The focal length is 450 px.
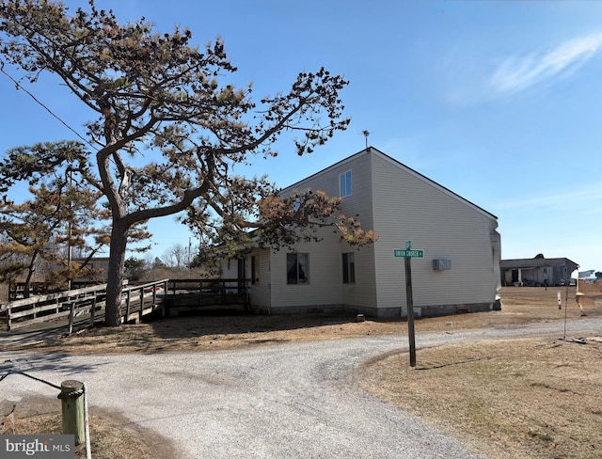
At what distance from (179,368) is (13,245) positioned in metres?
12.5

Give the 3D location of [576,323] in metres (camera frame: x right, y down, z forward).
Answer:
(9.79, 3.33, 16.06)

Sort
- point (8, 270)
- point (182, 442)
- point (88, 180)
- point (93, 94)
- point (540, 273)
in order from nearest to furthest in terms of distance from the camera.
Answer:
point (182, 442)
point (93, 94)
point (88, 180)
point (8, 270)
point (540, 273)

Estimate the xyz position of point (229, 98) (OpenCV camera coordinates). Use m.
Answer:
(-1.76, -3.22, 11.06)

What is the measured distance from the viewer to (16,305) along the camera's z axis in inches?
537

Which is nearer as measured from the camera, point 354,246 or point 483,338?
point 483,338

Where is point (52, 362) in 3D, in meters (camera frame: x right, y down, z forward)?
(-5.32, 2.85, 9.65)

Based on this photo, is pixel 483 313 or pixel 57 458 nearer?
pixel 57 458

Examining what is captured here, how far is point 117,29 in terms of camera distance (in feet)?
33.8

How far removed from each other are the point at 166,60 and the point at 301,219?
6.14 m

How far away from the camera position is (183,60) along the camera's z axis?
10461 mm

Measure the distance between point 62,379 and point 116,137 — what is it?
9.24m

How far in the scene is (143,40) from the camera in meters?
10.3

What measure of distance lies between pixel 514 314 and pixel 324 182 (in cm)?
1031

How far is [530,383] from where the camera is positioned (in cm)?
734

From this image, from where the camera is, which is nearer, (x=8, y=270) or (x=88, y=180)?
(x=88, y=180)

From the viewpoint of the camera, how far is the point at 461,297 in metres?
19.8

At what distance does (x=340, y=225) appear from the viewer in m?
16.0

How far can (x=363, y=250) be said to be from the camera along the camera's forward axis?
61.9 ft

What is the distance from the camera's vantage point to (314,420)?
566cm

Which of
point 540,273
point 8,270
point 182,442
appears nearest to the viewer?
point 182,442

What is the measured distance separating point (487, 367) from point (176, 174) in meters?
11.2

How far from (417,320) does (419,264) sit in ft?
8.06
